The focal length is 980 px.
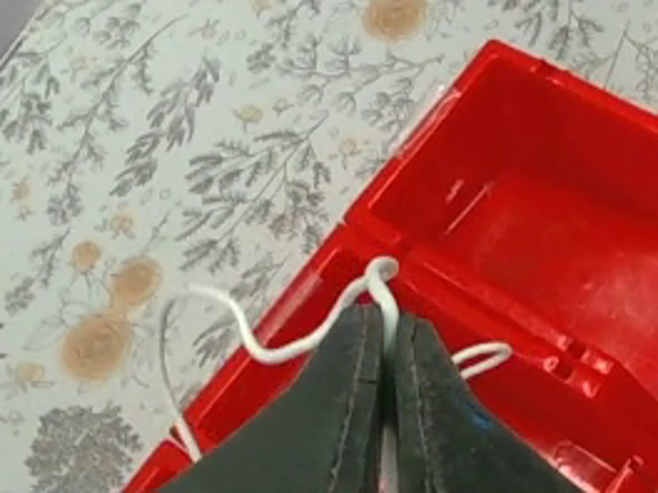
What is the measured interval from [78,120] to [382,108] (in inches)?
7.69

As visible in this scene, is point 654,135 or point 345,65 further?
point 345,65

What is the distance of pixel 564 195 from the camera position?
20.02 inches

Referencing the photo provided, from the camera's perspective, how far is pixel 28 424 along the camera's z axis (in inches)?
21.00

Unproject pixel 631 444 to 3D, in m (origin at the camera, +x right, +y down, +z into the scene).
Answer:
(0.123, 0.081, 0.392)

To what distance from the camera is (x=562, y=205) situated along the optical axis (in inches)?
19.94

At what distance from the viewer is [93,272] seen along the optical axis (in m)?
0.567

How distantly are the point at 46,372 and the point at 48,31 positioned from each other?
0.246 meters

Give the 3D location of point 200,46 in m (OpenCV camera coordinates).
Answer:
(-0.081, -0.127, 0.624)

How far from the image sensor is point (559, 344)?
394 millimetres

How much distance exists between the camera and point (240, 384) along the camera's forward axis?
1.407 feet

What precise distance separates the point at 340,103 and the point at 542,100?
145mm

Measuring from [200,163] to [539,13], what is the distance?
0.219m

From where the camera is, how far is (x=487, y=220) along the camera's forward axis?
51.4 cm

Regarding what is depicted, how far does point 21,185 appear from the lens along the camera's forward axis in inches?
24.02

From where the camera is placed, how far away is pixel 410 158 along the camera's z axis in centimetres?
45.1

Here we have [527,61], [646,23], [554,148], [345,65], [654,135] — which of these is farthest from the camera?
[345,65]

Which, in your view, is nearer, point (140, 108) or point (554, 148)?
point (554, 148)

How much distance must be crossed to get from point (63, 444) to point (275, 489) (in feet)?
1.534

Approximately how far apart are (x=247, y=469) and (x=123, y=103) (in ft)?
1.822

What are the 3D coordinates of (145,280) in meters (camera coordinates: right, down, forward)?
(-0.101, 0.018, 0.556)

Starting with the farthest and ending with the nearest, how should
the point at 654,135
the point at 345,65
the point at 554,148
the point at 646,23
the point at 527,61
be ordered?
1. the point at 345,65
2. the point at 646,23
3. the point at 554,148
4. the point at 527,61
5. the point at 654,135
